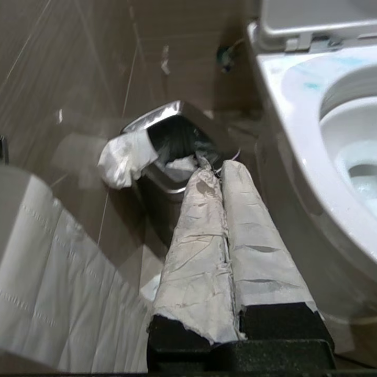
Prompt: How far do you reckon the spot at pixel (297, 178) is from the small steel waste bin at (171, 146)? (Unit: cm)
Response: 38.6 centimetres

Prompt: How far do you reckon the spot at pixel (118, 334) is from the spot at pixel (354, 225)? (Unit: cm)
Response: 28.7 centimetres

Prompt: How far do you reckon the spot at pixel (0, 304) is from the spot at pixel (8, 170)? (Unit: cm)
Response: 8.4 centimetres

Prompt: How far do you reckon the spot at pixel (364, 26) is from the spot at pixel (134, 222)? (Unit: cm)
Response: 60.3 centimetres

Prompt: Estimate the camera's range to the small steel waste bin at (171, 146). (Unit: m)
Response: 0.796 metres

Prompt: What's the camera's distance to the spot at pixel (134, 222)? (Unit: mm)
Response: 815 millimetres

